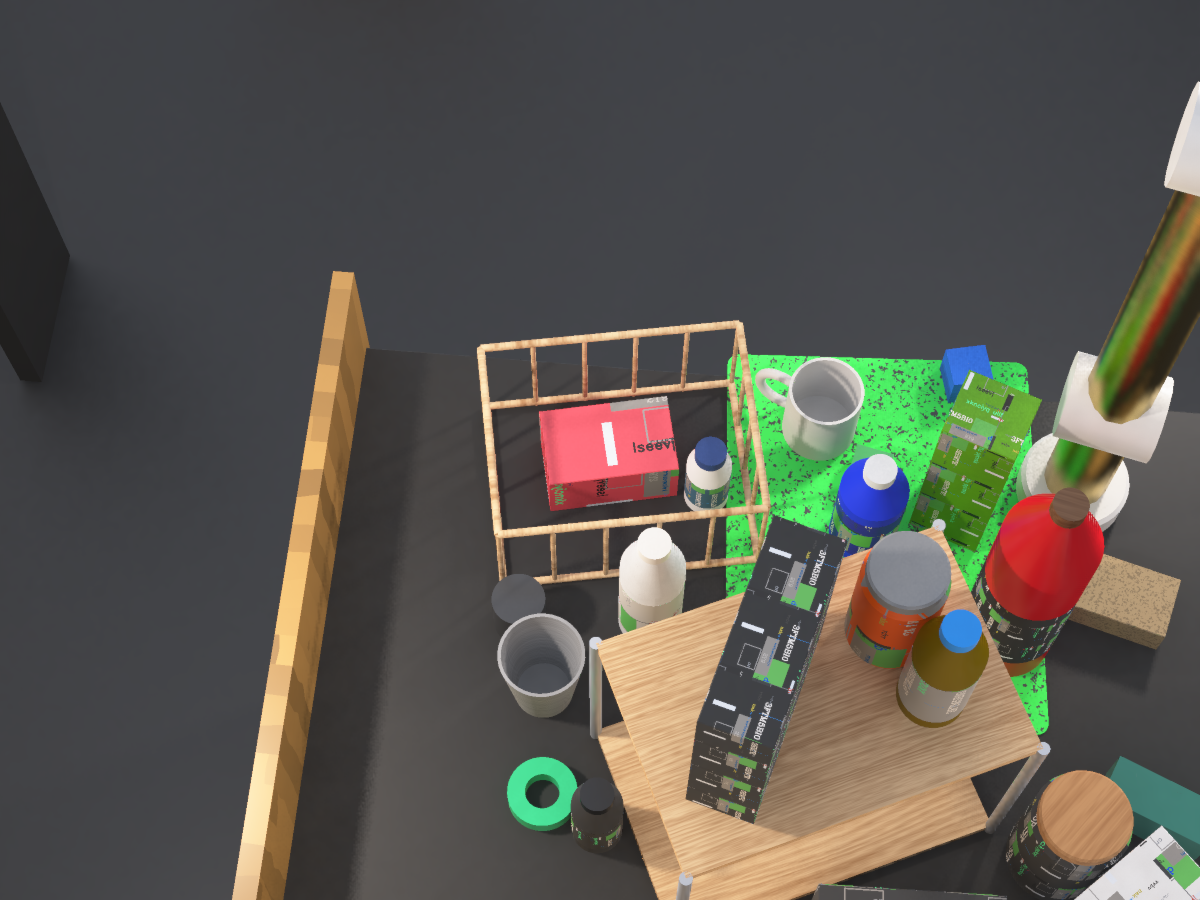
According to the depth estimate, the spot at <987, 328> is 318 centimetres from the camera.
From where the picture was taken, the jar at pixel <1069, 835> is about 176 centimetres away.
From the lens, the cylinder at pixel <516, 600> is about 194 centimetres away.
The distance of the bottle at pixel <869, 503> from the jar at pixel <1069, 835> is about 35 centimetres.
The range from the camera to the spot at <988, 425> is 184 centimetres.
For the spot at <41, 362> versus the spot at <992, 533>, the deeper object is the spot at <41, 362>.
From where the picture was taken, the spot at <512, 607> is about 193 centimetres away.
